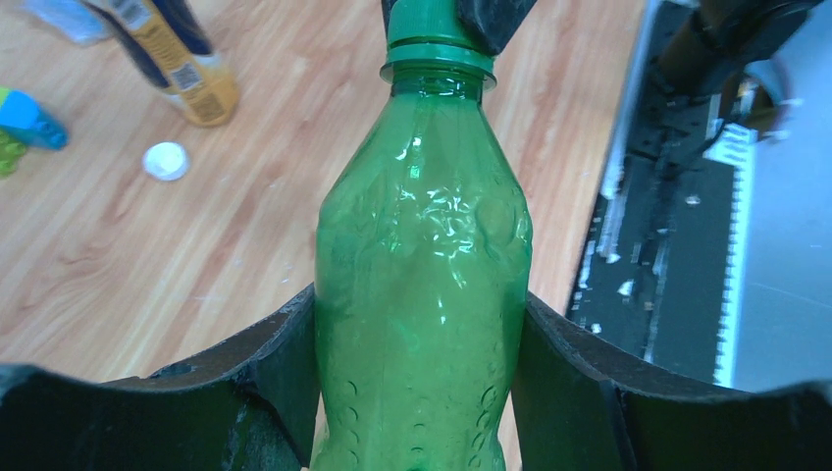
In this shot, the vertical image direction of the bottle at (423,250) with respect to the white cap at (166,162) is down.
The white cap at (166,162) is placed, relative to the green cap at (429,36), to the left in this shot.
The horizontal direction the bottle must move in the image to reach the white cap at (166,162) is left.
